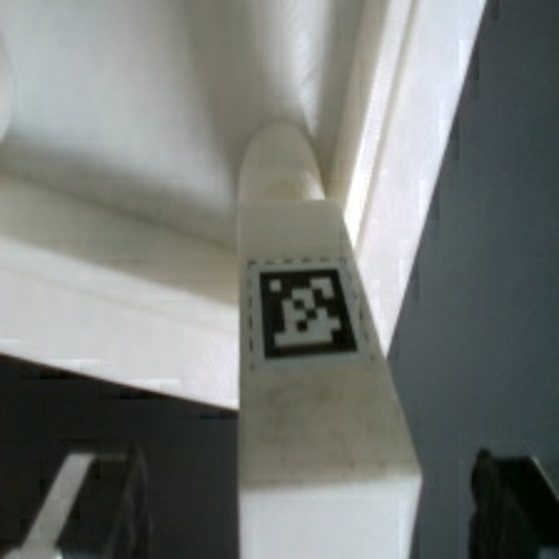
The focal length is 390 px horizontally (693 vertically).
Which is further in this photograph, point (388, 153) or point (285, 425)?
point (388, 153)

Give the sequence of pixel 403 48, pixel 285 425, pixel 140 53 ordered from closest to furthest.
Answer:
pixel 285 425 < pixel 403 48 < pixel 140 53

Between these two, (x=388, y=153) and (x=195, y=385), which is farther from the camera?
(x=195, y=385)

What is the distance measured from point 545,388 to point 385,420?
0.616 feet

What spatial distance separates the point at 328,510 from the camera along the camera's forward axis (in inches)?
2.61

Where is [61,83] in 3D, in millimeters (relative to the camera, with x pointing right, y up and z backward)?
(-80, 39, -143)

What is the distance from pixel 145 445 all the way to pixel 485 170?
175mm

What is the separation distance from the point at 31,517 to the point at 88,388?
0.204ft

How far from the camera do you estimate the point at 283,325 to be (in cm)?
8.8

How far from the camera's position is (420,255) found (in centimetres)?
18.1

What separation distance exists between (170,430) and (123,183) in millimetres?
77

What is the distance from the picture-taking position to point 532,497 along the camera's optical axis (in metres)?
0.074

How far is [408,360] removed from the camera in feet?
0.650

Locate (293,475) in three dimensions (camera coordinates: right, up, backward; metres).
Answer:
(0.002, -0.019, -0.066)

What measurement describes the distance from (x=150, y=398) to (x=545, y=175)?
0.622ft

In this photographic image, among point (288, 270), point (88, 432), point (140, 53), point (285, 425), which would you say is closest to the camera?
point (285, 425)

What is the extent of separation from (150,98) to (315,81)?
0.202 feet

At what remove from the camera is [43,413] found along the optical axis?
18.8 cm

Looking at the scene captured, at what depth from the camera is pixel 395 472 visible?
0.066 m

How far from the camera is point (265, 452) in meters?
0.068

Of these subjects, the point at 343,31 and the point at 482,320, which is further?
the point at 482,320

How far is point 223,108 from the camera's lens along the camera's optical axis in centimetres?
15.0

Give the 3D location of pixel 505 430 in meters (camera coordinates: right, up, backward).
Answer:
(0.123, -0.049, -0.220)
